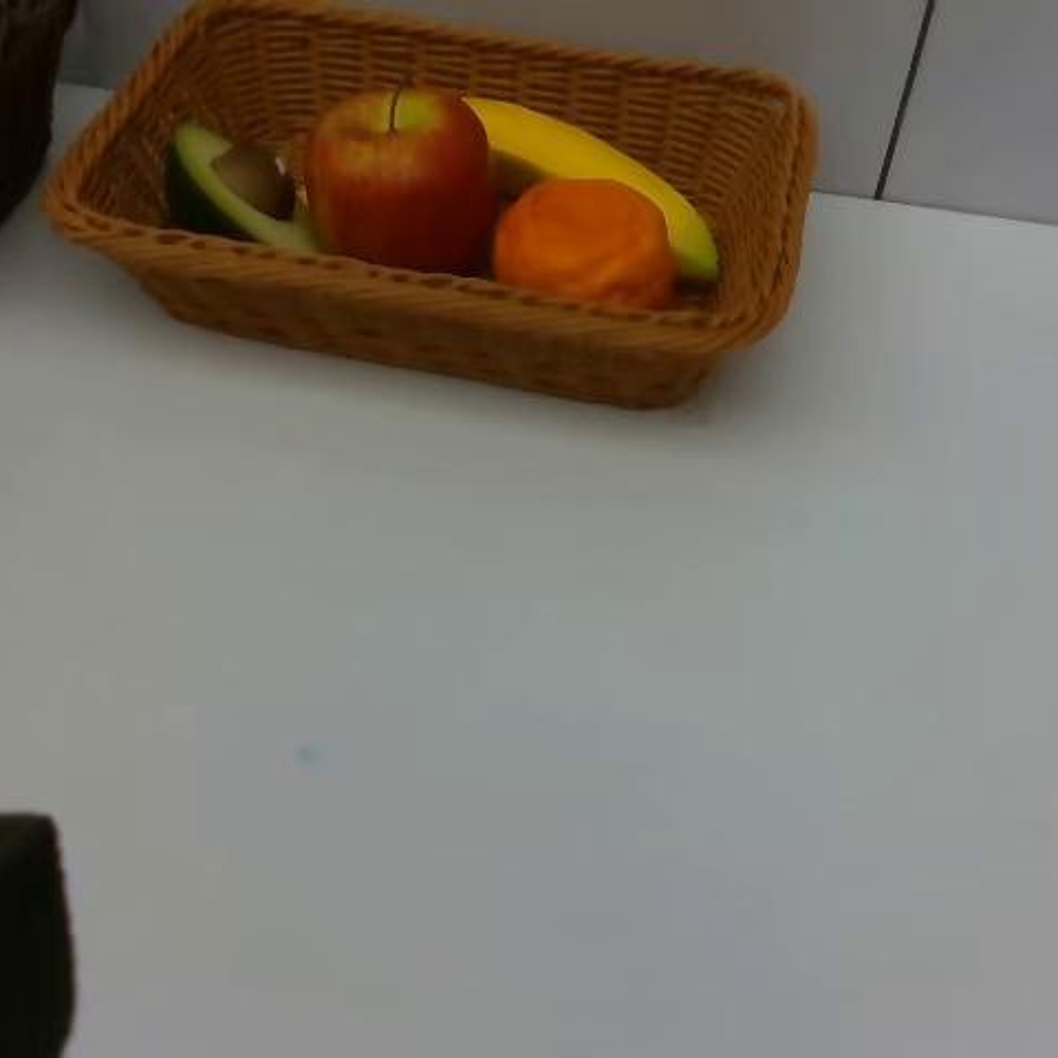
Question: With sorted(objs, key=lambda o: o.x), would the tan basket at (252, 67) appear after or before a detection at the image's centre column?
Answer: Before.

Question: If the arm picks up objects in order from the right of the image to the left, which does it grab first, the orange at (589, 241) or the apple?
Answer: The orange.

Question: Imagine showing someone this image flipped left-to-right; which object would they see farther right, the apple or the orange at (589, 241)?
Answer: The apple.

